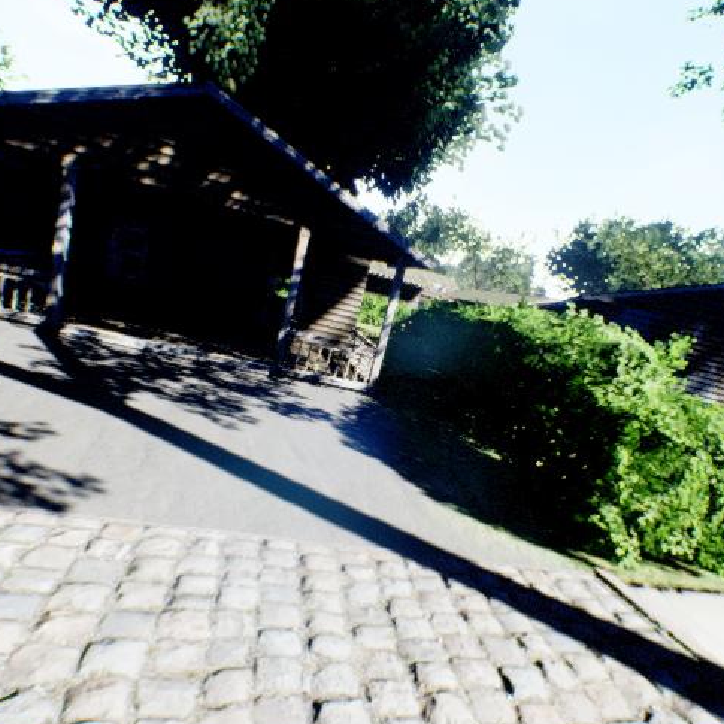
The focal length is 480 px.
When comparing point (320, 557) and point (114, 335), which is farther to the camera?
point (114, 335)

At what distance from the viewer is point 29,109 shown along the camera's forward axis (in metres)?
10.3

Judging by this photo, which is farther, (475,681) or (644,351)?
(644,351)

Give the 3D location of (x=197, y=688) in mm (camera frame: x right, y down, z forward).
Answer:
(-967, 1945, 2795)

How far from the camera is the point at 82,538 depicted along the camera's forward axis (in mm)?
4062

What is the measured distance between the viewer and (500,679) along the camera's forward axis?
339 centimetres

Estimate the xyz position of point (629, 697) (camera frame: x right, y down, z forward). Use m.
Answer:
(2.09, 2.63, 3.50)

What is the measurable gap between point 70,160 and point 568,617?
12.1 meters

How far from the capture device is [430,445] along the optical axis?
9.26 meters

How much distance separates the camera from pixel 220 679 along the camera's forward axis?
289 cm

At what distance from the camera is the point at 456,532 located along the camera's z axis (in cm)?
579

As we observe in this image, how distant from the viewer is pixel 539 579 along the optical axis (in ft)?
16.6

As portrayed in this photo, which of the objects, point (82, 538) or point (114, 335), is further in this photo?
point (114, 335)

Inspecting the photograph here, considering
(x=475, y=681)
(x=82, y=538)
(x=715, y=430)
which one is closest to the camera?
(x=475, y=681)

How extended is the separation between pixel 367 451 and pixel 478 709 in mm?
5052

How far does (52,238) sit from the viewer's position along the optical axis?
15.3m

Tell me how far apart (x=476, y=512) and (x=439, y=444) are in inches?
119

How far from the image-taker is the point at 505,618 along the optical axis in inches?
165

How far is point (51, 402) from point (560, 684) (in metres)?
7.04

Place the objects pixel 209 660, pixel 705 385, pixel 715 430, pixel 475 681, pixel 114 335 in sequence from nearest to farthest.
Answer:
pixel 209 660 → pixel 475 681 → pixel 715 430 → pixel 114 335 → pixel 705 385

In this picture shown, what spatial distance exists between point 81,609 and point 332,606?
1.78 metres

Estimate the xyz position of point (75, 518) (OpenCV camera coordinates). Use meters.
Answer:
(-2.54, 1.41, 4.33)

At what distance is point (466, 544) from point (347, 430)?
3798 millimetres
